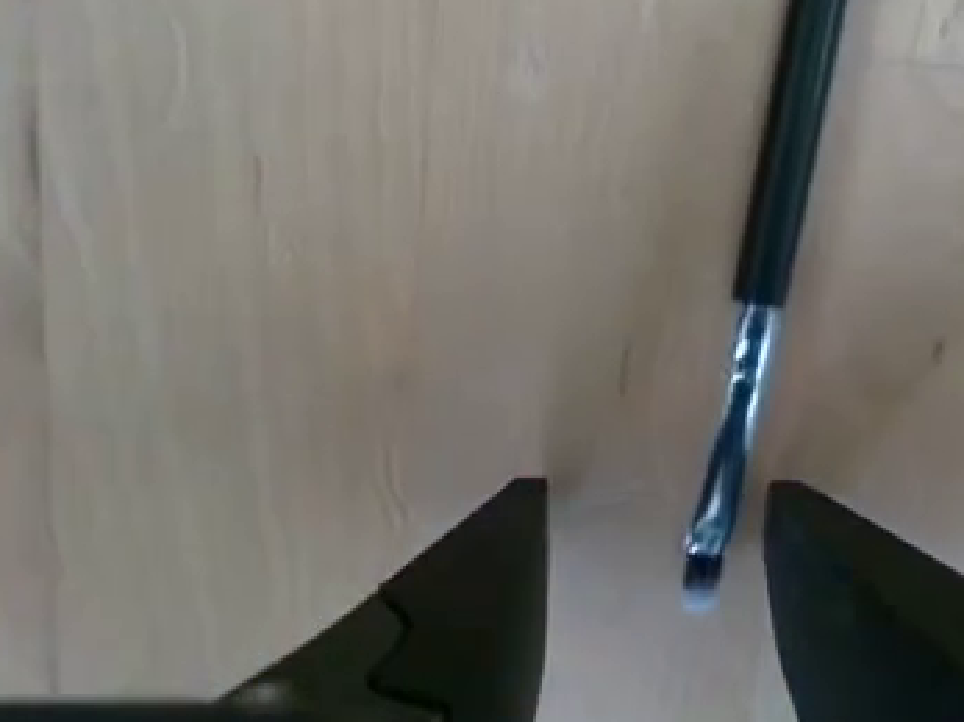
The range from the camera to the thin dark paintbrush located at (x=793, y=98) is 95 mm.
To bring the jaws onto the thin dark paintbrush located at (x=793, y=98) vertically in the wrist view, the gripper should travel 49 mm up.
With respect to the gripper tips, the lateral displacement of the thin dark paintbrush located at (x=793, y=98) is 12 mm to the right.
